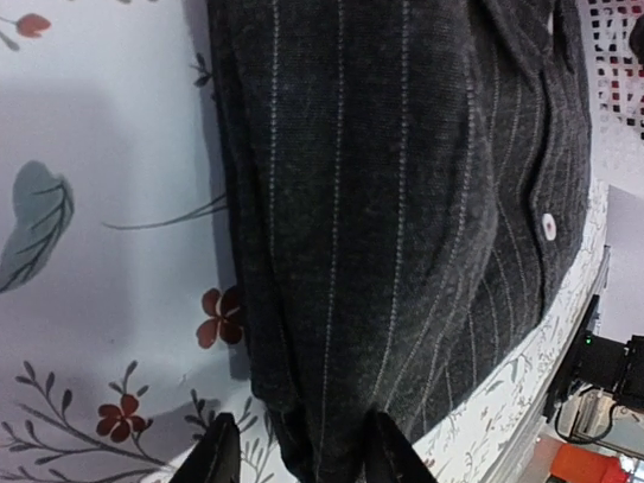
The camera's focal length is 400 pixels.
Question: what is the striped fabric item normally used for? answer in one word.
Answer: wearing

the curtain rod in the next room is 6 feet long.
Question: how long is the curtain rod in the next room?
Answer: the curtain rod in the next room is 6 feet long.

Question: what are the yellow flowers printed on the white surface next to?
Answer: the printed flowers are actually reddish brown, not yellow, and they're next to the dark striped garment.

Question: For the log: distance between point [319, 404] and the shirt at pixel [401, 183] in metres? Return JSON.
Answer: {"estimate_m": 0.050}

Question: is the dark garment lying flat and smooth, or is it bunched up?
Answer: it's bunched up, with folds running along it.

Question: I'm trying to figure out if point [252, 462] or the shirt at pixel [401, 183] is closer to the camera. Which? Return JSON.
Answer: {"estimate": "shirt at pixel [401, 183]"}

